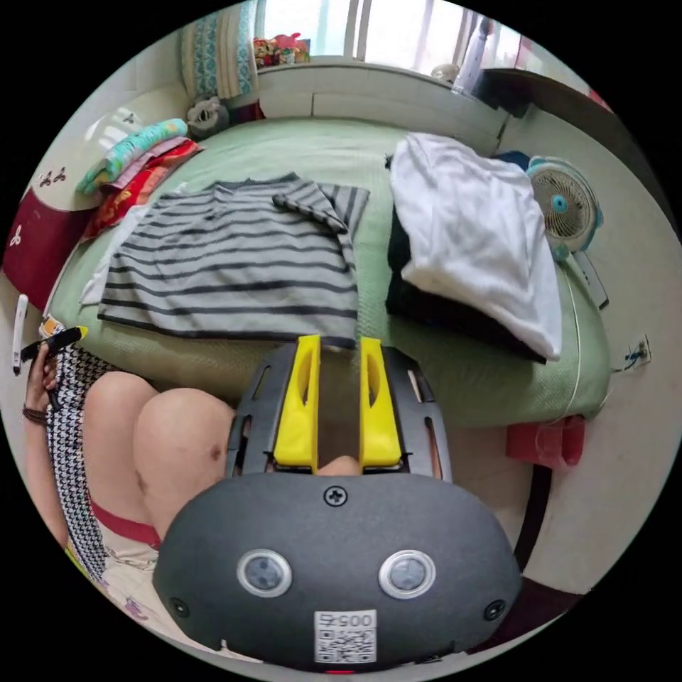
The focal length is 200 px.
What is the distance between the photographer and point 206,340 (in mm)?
247

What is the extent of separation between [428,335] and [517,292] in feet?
0.413

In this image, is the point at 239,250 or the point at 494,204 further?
the point at 239,250

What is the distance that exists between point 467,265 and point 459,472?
2.766 ft

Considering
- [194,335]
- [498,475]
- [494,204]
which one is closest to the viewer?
[494,204]

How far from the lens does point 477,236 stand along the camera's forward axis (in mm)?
133

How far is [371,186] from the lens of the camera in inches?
14.68

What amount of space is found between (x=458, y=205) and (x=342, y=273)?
0.176m

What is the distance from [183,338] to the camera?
248 millimetres

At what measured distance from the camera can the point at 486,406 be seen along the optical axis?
25.8 cm

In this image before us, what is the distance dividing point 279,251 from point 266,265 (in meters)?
0.033

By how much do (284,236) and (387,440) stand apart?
0.350 meters

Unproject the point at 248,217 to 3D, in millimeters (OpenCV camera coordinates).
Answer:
(-188, -260, 324)

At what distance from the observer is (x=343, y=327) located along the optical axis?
0.815 ft

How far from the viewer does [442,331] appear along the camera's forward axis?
10.00 inches

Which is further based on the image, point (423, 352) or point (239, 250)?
point (239, 250)

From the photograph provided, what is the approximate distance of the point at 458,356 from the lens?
0.249 meters

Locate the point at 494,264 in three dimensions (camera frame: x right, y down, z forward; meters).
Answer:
(0.136, -0.073, 0.138)

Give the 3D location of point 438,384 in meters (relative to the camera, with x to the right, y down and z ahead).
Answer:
(0.131, 0.051, 0.247)

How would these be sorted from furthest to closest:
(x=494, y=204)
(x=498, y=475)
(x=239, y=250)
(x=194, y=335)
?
(x=498, y=475) > (x=239, y=250) > (x=194, y=335) > (x=494, y=204)

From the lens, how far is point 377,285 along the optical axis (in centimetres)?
27.9

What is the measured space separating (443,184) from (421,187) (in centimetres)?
3.2

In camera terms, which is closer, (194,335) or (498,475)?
(194,335)
